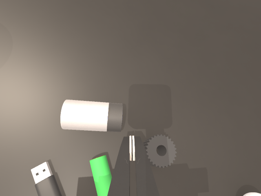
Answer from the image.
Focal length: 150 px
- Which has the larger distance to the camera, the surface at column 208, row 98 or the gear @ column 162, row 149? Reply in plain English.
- Farther: the surface at column 208, row 98
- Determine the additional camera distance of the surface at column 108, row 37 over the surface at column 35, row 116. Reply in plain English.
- The surface at column 108, row 37 is 44 millimetres farther back.
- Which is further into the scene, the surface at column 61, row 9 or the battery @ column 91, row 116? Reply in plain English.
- The surface at column 61, row 9 is deeper.
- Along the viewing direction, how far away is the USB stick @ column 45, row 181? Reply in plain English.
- 119 millimetres.
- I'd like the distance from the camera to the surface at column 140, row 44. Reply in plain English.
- It's about 191 millimetres away.
